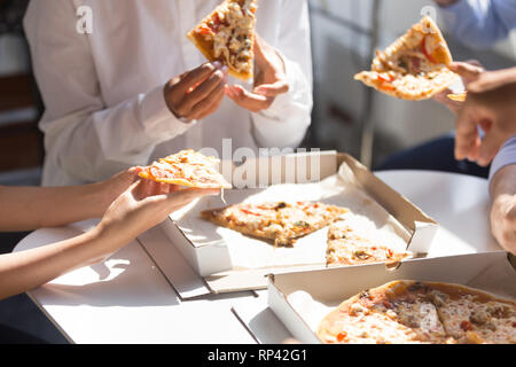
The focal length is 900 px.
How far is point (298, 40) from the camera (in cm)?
179.6
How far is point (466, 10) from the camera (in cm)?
205.4
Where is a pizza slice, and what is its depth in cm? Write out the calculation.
Position in the image: (275, 219)
Edges: (204, 218), (346, 211)
Apparent span = sqrt((346 - 204)^2 + (218 - 211)^2) = 142 px
Actual span: about 23.0 cm
Distance from the camera = focal length * actual span / apparent span = 900 * 23.0 / 142 = 145.8 cm
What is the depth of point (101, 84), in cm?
171.5
